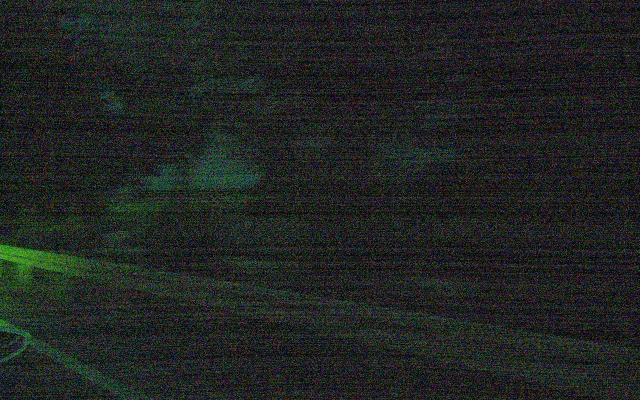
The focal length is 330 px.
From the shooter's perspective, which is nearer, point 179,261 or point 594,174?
point 594,174

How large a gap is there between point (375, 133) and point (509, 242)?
7.58 feet

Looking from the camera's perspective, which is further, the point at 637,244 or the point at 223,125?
the point at 223,125

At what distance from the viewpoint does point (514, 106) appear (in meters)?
3.86

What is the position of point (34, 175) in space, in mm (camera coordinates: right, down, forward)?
(-10238, -1051, 11731)

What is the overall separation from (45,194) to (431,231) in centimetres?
1396

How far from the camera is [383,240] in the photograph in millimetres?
5015

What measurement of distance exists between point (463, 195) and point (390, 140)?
4.20 ft

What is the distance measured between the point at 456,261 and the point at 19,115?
1401 centimetres

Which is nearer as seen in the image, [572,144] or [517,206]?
[572,144]

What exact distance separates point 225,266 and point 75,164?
6690mm

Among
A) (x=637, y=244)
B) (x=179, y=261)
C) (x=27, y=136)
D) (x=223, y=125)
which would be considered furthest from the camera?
(x=27, y=136)

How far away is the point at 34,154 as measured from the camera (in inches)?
496

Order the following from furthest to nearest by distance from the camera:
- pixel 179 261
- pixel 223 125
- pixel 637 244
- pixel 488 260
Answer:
pixel 223 125
pixel 179 261
pixel 488 260
pixel 637 244

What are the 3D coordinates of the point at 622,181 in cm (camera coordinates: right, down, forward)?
(316, -25, 342)

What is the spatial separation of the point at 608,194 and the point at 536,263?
1005 millimetres

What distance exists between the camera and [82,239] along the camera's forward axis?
36.1 ft

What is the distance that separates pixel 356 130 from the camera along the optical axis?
16.5 ft

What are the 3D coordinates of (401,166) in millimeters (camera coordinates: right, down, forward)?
(1321, -620, 5305)

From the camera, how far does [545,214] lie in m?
3.69

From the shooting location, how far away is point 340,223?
5.04 meters

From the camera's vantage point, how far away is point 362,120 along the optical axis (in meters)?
5.06

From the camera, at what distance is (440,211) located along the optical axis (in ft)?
14.9
